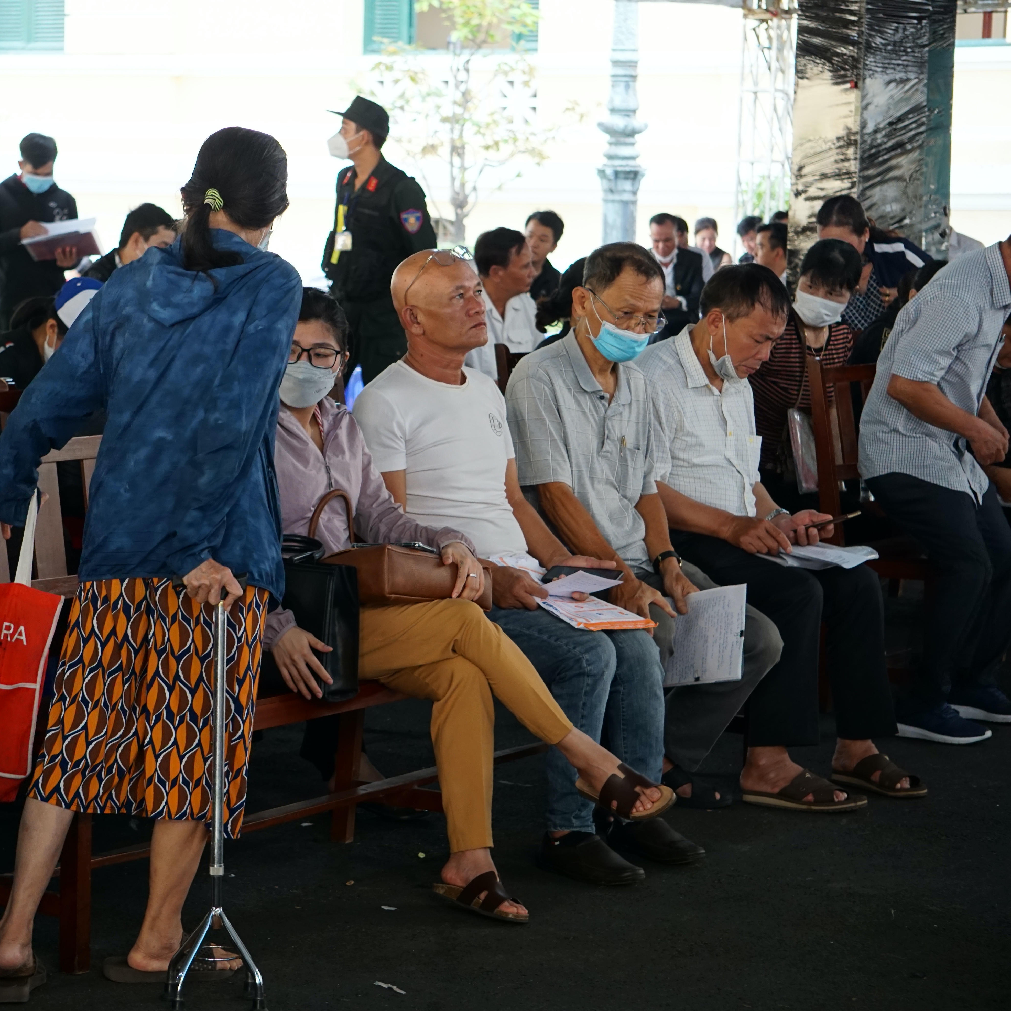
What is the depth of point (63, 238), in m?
14.77
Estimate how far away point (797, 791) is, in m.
7.73
